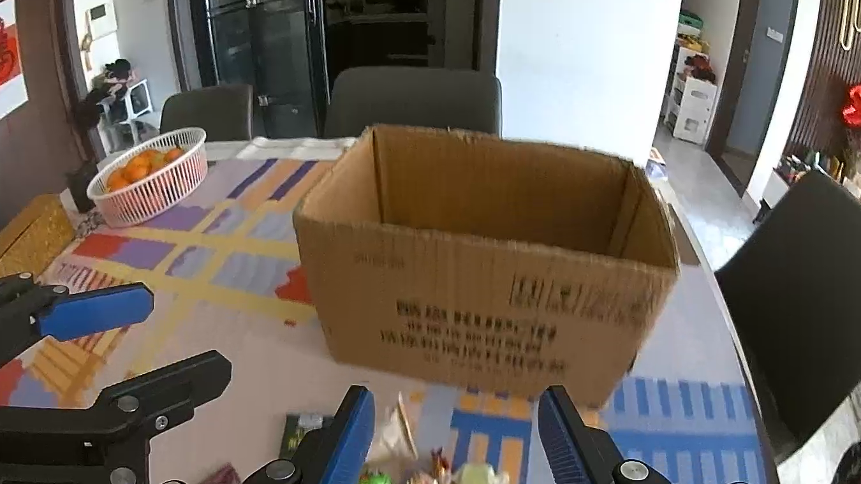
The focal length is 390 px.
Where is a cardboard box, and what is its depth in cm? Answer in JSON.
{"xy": [470, 260], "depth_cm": 21.3}
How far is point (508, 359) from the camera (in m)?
0.269
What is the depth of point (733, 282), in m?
0.691
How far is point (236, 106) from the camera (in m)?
0.736
